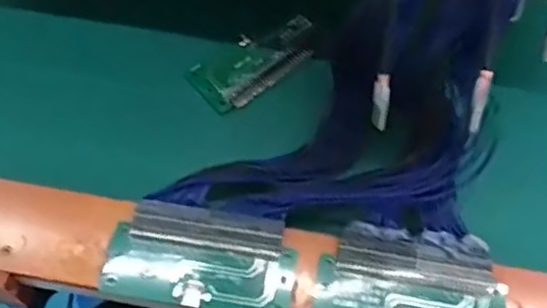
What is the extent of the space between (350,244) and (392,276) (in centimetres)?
2.7

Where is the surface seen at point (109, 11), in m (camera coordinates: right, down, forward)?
(-0.132, -0.115, 0.513)

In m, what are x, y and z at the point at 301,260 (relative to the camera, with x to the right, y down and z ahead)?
(0.015, 0.057, 0.346)

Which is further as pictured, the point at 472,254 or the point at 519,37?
the point at 519,37

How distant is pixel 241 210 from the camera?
35.6 cm

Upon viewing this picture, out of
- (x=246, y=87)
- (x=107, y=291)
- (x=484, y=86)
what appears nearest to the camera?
(x=484, y=86)

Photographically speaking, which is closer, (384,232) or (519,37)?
(384,232)

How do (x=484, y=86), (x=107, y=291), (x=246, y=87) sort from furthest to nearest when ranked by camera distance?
(x=246, y=87) > (x=107, y=291) > (x=484, y=86)

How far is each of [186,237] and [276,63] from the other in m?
0.13

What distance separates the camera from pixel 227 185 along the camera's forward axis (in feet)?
1.19

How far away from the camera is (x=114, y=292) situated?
13.30 inches

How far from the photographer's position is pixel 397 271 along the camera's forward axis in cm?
34.2

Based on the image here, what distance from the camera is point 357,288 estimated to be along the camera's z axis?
0.34 meters

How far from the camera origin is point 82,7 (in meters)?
0.50

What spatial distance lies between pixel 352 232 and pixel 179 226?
93mm

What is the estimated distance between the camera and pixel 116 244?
35.0 cm

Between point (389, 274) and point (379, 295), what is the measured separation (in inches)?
0.49

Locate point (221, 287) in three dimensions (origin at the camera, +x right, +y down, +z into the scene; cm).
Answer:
(-2.7, 7.0, 33.9)

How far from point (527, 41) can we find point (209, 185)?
24.0 centimetres

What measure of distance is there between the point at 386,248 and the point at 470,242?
0.04 meters

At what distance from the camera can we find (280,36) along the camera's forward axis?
41.5 centimetres

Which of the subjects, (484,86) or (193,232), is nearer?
(484,86)

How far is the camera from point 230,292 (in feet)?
1.11
